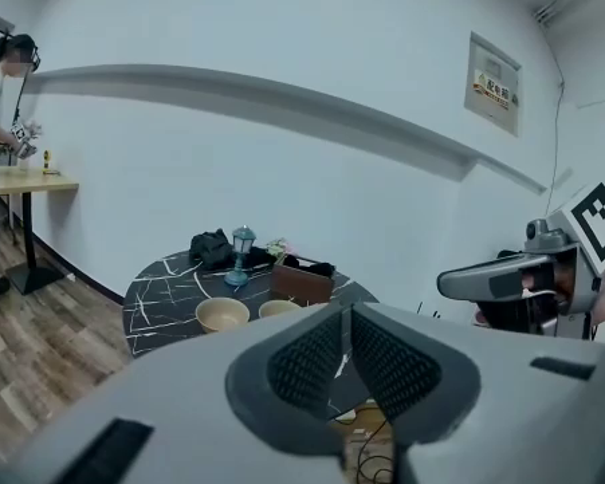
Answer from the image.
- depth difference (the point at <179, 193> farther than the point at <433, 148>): 142 mm.
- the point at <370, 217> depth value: 961 mm.
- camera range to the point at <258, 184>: 951 mm.
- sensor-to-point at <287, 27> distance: 605 mm.
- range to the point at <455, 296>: 150 mm.
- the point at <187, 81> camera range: 838 mm.
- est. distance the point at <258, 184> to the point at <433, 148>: 942 mm.
